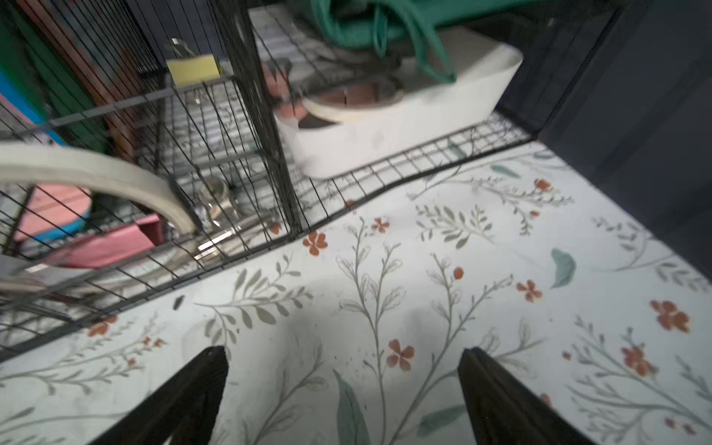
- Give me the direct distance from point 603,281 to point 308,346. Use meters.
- 0.177 meters
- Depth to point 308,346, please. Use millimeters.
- 132 millimeters
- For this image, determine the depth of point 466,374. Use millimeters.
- 91 millimeters
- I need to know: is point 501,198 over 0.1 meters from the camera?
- Yes
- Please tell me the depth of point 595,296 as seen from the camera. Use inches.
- 5.7 inches
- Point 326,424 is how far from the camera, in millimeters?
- 113 millimeters
